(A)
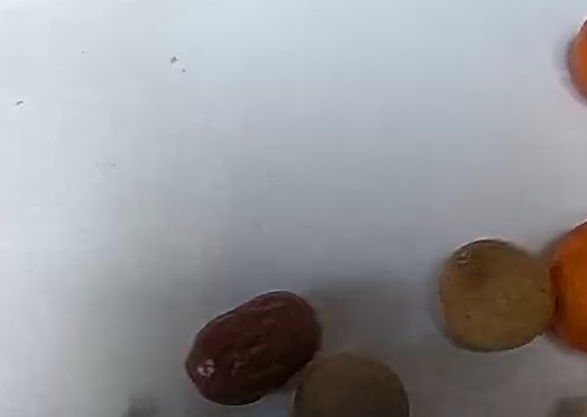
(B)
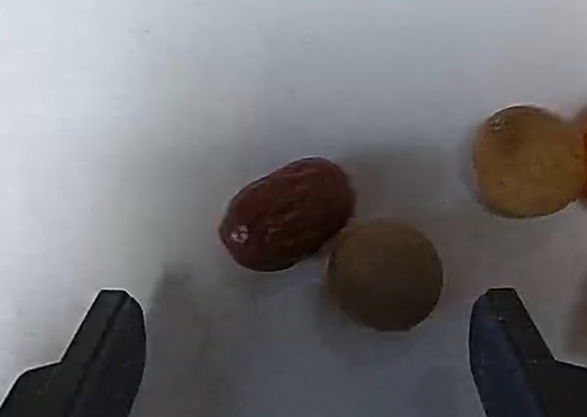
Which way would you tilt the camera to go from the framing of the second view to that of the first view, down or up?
Up.
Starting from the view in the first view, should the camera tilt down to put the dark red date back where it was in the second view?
Yes.
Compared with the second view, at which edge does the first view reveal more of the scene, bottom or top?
Top.
